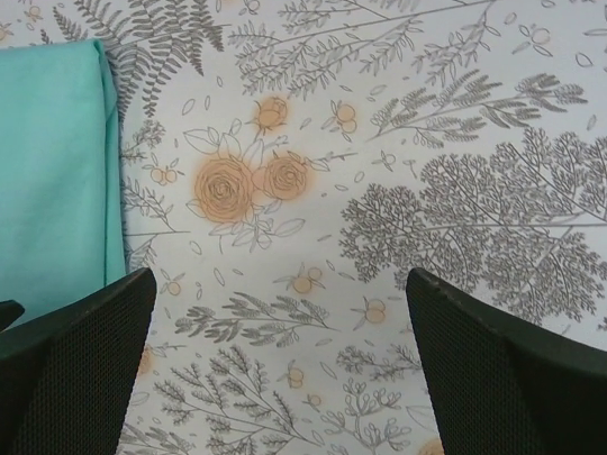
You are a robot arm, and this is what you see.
point (257, 318) distance from lens	29 cm
dist point (525, 199) to point (257, 318)	17 cm
distant one of point (99, 263), point (591, 344)	Point (99, 263)
point (525, 199) depth from viewpoint	24 cm
